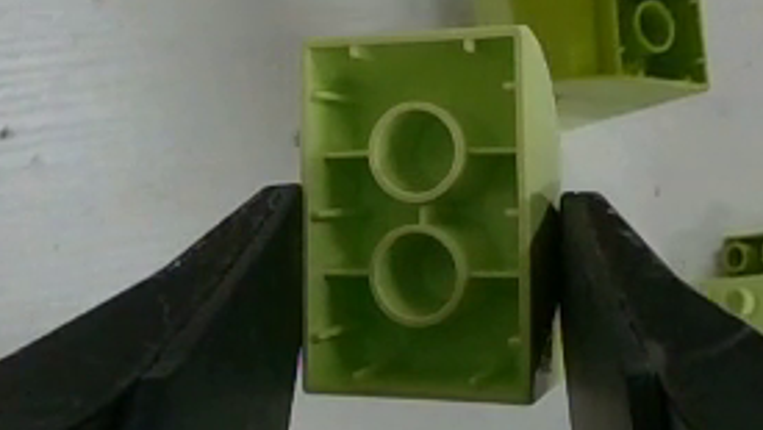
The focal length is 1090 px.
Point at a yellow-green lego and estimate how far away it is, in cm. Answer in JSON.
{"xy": [425, 142], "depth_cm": 15.1}
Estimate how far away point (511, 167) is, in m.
0.15
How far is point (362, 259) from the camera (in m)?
0.15
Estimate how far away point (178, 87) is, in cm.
25.7
